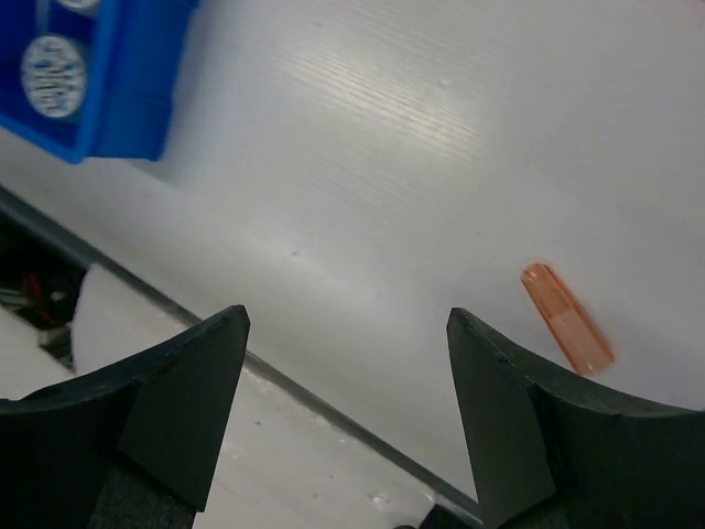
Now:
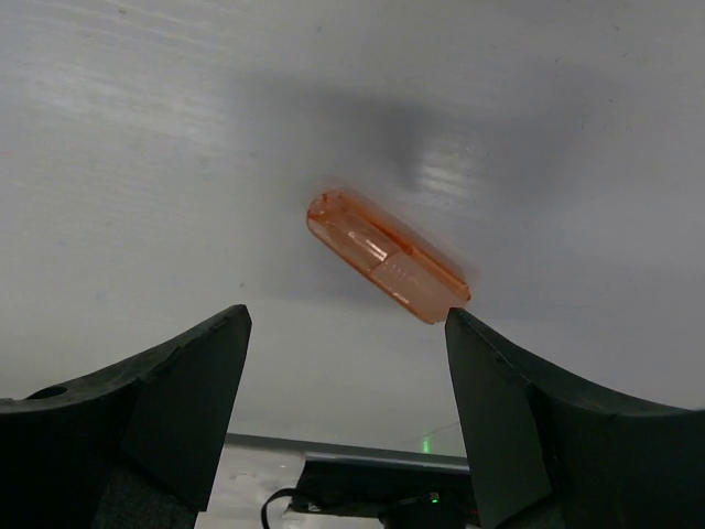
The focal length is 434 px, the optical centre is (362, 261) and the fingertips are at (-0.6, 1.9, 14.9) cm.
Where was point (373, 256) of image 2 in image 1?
[554, 309]
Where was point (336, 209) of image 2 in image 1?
[540, 275]
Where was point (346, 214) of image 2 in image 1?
[545, 279]
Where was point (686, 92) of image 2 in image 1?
out of view
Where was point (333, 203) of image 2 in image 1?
[539, 270]
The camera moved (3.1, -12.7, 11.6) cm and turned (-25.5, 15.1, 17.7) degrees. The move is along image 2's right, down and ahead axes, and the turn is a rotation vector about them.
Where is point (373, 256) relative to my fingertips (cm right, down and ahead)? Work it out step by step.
Match in image 1: (554, 309)
Lens distortion: small
With the camera's turn undone = (554, 309) rotated by (25.5, -15.1, -17.7) degrees = (413, 71)
Shift in y = 71 - 256 = -185 px
Pixels from centre = 71 - 261 = -190 px
Depth = (focal length * move down - pixels from centre * move ahead) / shift = (434 * (-12.7) - (-190) * 11.6) / (-185) = (-5511.8 - (-2204)) / (-185) = -3307.8 / (-185) = 17.9 cm
Right of the camera = (x - centre x) * depth / focal length = (373 - 362) * 17.9 / 434 = 0.5 cm
Down from the camera = (y - centre y) * depth / focal length = (256 - 261) * 17.9 / 434 = -0.2 cm
From the fingertips = (right, down, depth) - fingertips = (0.5, -0.2, 17.9) - (-0.6, 1.9, 14.9) = (1.1, -2.1, 3.0) cm
Between the fingers? no
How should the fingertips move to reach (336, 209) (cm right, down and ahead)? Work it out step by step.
Match in image 1: (540, 275)
Lens distortion: small
With the camera's turn undone = (540, 275) rotated by (25.5, -15.1, -17.7) degrees = (394, 38)
Shift in y = 38 - 209 = -171 px
Pixels from centre = 38 - 261 = -223 px
Depth = (focal length * move down - pixels from centre * move ahead) / shift = (434 * (-12.7) - (-223) * 11.6) / (-171) = (-5511.8 - (-2586.8)) / (-171) = -2925 / (-171) = 17.1 cm
Right of the camera = (x - centre x) * depth / focal length = (336 - 362) * 17.1 / 434 = -1.0 cm
Down from the camera = (y - centre y) * depth / focal length = (209 - 261) * 17.1 / 434 = -2.0 cm
From the fingertips = (right, down, depth) - fingertips = (-1.0, -2.0, 17.1) - (-0.6, 1.9, 14.9) = (-0.4, -3.9, 2.2) cm
Between the fingers? no
